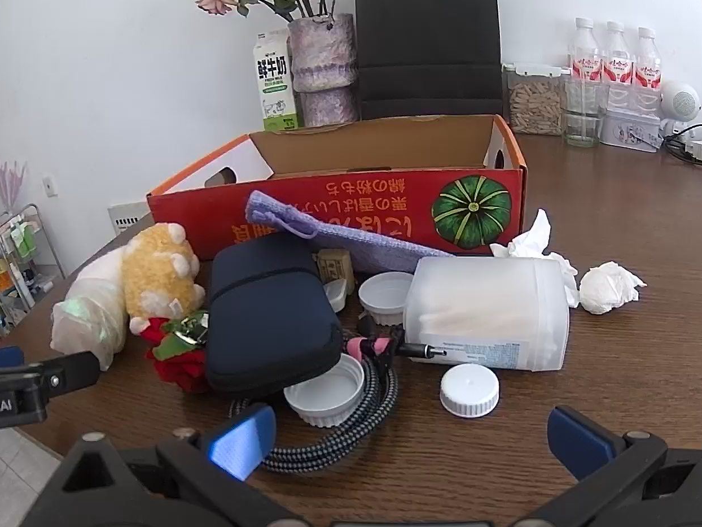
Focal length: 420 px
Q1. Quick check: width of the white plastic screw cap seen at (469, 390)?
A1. ~3.0cm

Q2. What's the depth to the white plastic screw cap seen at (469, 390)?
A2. ~20.4cm

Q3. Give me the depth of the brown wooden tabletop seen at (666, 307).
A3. ~26.0cm

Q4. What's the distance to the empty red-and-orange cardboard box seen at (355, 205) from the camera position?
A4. ~31.2cm

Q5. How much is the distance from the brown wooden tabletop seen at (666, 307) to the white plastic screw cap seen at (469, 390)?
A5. ~16.7cm

